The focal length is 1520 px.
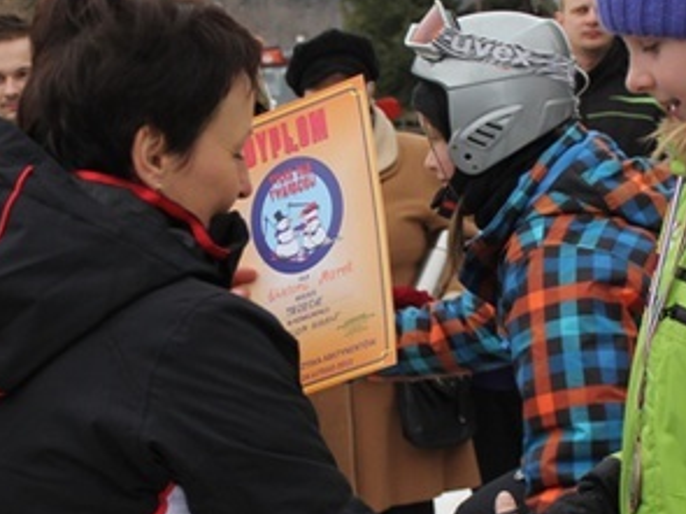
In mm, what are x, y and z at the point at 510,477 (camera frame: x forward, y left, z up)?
(3141, -338, -448)

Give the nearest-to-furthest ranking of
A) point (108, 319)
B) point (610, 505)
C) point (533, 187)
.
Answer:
point (108, 319), point (610, 505), point (533, 187)

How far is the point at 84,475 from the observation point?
2.02 metres

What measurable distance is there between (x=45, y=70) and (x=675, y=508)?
3.70 feet

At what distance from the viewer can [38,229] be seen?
6.71ft

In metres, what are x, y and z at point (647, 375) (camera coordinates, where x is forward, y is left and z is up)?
(2.38, -0.47, -0.18)

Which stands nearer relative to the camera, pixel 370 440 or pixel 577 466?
pixel 577 466

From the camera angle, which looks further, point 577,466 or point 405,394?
point 405,394

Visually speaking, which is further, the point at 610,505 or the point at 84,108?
the point at 610,505

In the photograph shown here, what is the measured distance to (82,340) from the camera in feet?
6.66

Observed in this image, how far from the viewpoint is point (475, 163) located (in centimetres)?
331

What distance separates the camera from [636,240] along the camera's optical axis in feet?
10.1

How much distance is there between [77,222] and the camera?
6.69ft

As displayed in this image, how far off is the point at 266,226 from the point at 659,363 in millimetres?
1358

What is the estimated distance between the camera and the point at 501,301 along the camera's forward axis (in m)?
3.26

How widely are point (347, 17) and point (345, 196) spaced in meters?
19.8

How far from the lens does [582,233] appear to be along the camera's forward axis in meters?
3.08

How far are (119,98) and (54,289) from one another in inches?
11.4

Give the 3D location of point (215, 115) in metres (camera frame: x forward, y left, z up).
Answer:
(2.16, 0.18, 0.20)

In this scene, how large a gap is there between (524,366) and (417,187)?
105 inches

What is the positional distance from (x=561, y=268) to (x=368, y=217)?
0.44 metres

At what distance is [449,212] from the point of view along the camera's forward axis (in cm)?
429

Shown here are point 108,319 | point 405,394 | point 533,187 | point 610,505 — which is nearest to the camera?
point 108,319
